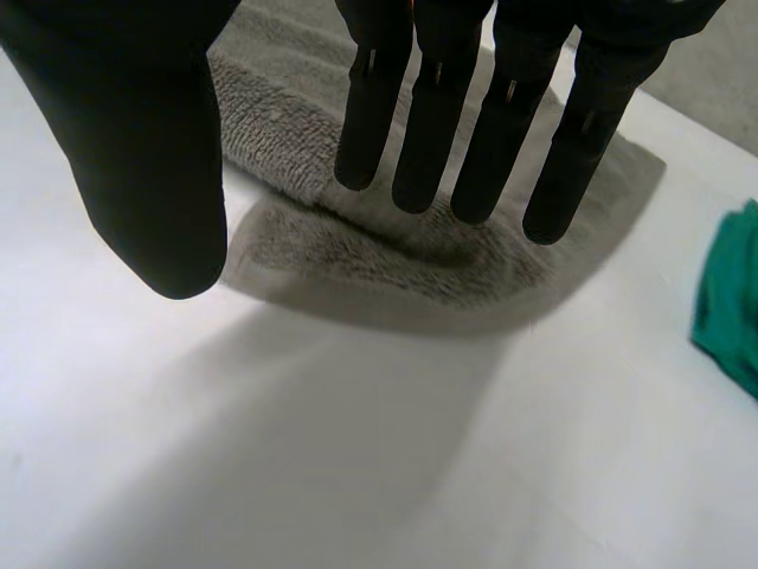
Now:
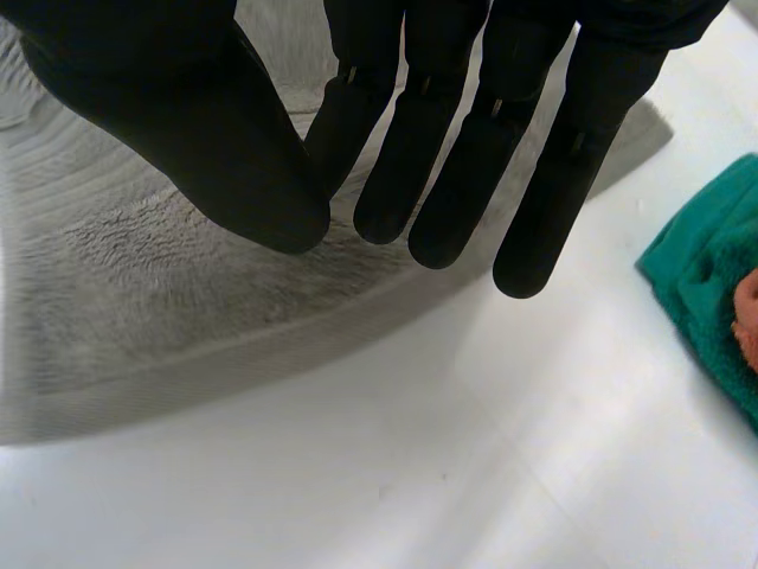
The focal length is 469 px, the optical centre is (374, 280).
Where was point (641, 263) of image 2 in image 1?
[695, 339]
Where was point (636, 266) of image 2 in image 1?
[691, 341]
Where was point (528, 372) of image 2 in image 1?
[646, 492]
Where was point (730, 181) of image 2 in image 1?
[730, 240]
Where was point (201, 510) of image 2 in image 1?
out of view
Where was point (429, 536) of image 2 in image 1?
out of view
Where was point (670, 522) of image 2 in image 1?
out of view
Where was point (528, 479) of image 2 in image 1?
out of view
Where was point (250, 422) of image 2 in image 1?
out of view
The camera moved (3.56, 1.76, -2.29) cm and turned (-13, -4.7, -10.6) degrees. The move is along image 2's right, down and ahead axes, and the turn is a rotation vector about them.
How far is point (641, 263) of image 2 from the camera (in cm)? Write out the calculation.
In image 1: (695, 339)
Lens distortion: small
Without the rotation = (695, 339) rotated by (13, 4.7, 10.6) degrees = (741, 297)
Shift in x = 741 - 641 = 100 px
Pixels from centre = 741 - 374 = 367 px
Depth = (focal length * move right - pixels from centre * move ahead) / shift = (469 * 3.56 - 367 * (-2.29)) / 100 = (1669.64 - (-840.43)) / 100 = 2510.07 / 100 = 25.1 cm
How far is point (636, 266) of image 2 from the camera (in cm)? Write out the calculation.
In image 1: (691, 341)
Lens distortion: small
Without the rotation = (691, 341) rotated by (13, 4.7, 10.6) degrees = (736, 299)
Shift in x = 736 - 636 = 100 px
Pixels from centre = 736 - 374 = 362 px
Depth = (focal length * move right - pixels from centre * move ahead) / shift = (469 * 3.56 - 362 * (-2.29)) / 100 = (1669.64 - (-828.98)) / 100 = 2498.62 / 100 = 25.0 cm
